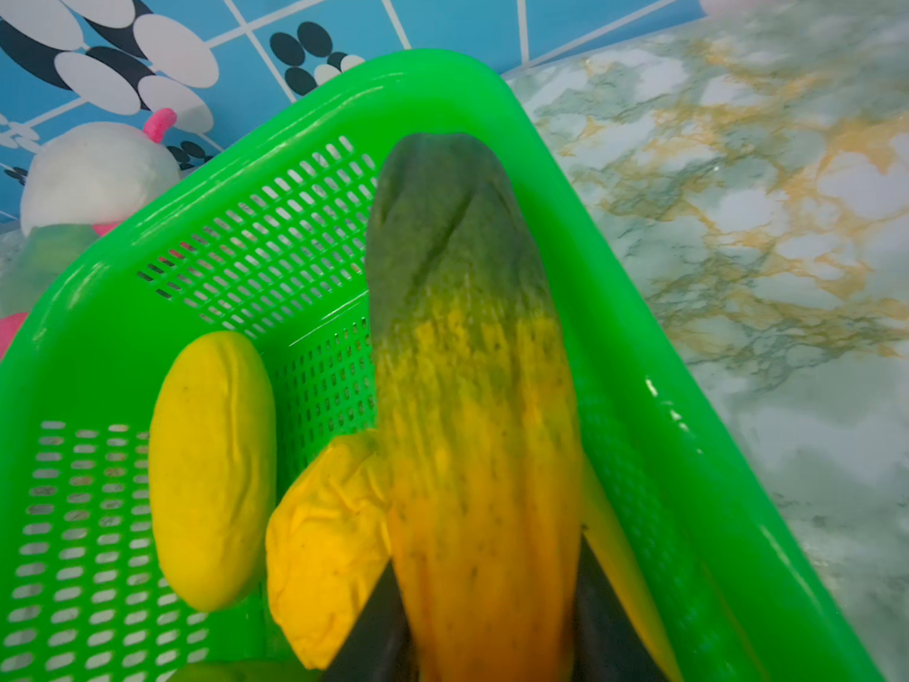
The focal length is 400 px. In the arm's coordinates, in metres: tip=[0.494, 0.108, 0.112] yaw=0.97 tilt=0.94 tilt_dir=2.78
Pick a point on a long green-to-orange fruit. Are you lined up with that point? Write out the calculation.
Long green-to-orange fruit: at (469, 366)
Where the gripper would land if lowered vertically: (547, 526)
Offset right in the image ≈ 0.013 m, after correcting for the viewing angle (in raw pixels, the point is left of the landing spot)
Offset up in the image ≈ 0.026 m
Image right, in the arm's axes = (cos(yaw), sin(yaw)) = (cos(0.97), sin(0.97)) = (0.565, 0.825)
Image up, in the arm's axes = (-sin(yaw), cos(yaw)) = (-0.825, 0.565)
Move = offset right × image right + offset up × image up = 0.013 × (0.565, 0.825) + 0.026 × (-0.825, 0.565) = (-0.014, 0.025) m
New position = tip + move = (0.494, 0.108) + (-0.014, 0.025) = (0.480, 0.133) m
Length of the move = √((-0.014)² + 0.025²) = 0.029 m
Lined up (within 0.02 m)? 0.029 ≥ 0.02, so no
